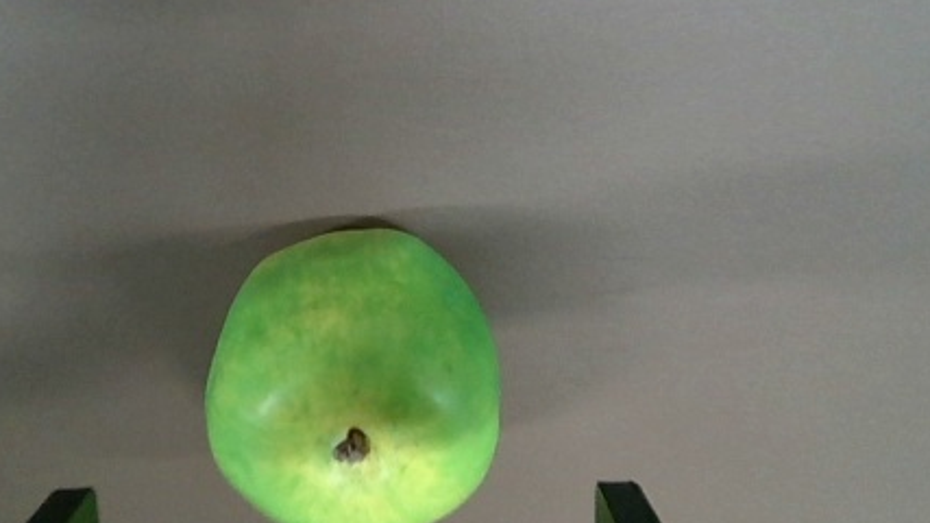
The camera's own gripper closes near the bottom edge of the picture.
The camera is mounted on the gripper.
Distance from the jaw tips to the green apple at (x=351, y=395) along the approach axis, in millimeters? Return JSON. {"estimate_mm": 33}
